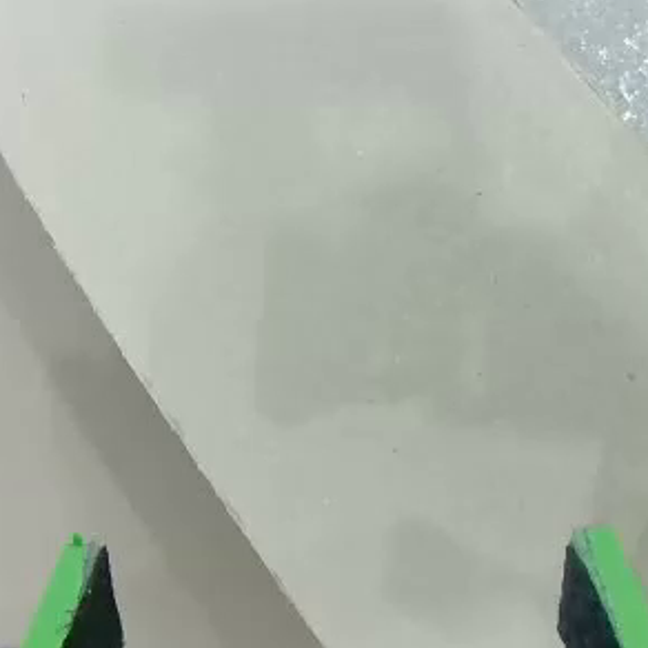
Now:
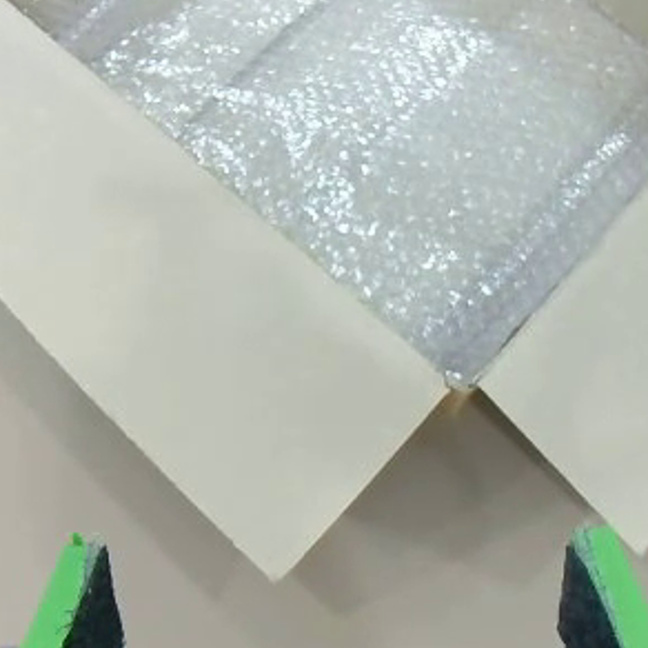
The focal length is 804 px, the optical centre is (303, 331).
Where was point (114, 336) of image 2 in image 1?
[203, 278]
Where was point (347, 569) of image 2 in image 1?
out of view
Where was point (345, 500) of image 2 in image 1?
out of view
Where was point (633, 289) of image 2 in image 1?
out of view
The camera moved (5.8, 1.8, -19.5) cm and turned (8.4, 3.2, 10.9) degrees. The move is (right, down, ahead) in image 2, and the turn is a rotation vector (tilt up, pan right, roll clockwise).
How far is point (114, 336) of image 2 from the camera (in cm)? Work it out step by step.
In image 1: (203, 278)
Lens distortion: small
Corrected for the turn = (203, 278) rotated by (-8.4, -3.2, -10.9) degrees = (160, 420)
Shift in y = 420 − 336 = 84 px
Pixels from centre = 420 − 331 = 89 px
Depth = (focal length × move down − pixels from centre × move ahead) ÷ shift = (804 × 1.8 − 89 × (-19.5)) ÷ 84 = (1447.2 − (-1735.5)) ÷ 84 = 3182.7 ÷ 84 = 37.9 cm
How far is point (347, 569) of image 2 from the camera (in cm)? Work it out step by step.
In image 1: out of view, so can't triangulate
Depth ≈ 40.5 cm
